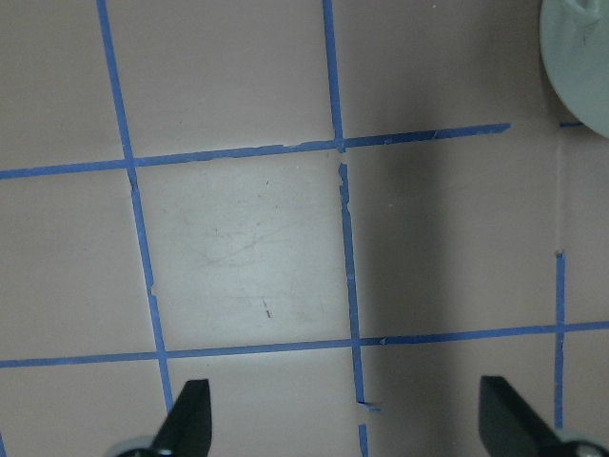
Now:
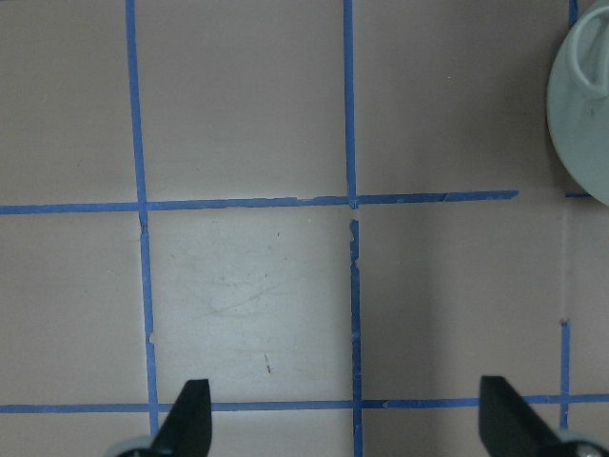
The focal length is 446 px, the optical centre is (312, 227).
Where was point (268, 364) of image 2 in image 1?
[267, 309]
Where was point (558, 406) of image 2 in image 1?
[553, 335]
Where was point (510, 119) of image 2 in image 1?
[501, 47]
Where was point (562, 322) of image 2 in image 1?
[557, 254]
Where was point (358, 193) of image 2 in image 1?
[344, 136]
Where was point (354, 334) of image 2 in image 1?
[349, 276]
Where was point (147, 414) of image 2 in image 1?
[156, 361]
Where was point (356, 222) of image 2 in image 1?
[344, 166]
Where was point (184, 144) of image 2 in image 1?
[164, 96]
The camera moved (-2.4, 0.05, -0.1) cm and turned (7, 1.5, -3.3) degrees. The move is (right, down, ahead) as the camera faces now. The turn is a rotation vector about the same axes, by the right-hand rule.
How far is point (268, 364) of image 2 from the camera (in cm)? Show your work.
Match in image 1: (267, 309)
Lens distortion: small
Without the rotation = (267, 309) rotated by (-7, -1.5, 3.3) degrees = (247, 364)
Parallax in x = 247 - 268 = -21 px
Pixels from centre = 247 - 312 = -65 px
Depth = (focal length * move right - pixels from centre * move ahead) / parallax = (446 * (-2.4) - (-65) * (-0.1)) / (-21) = (-1070.4 - 6.5) / (-21) = -1076.9 / (-21) = 51.3 cm
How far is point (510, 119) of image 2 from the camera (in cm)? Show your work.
Match in image 1: (501, 47)
Lens distortion: small
Without the rotation = (501, 47) rotated by (-7, -1.5, 3.3) degrees = (488, 119)
Parallax in x = 488 - 510 = -22 px
Pixels from centre = 488 - 312 = 176 px
Depth = (focal length * move right - pixels from centre * move ahead) / parallax = (446 * (-2.4) - 176 * (-0.1)) / (-22) = (-1070.4 - (-17.6)) / (-22) = -1052.8 / (-22) = 47.9 cm
